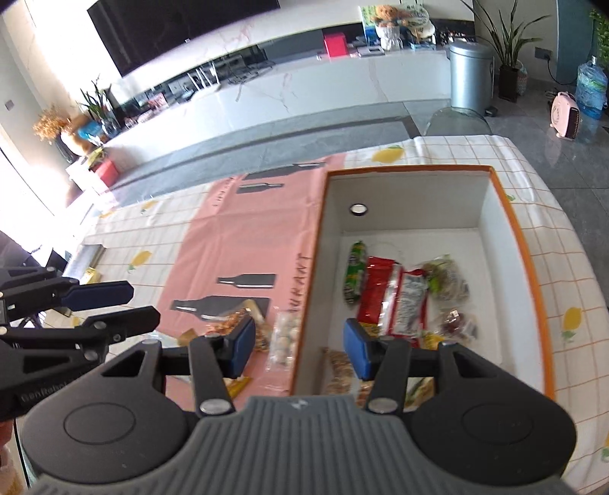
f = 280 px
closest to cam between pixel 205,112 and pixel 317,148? pixel 317,148
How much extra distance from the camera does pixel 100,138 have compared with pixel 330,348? 1.40 m
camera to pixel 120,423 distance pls 0.04 m
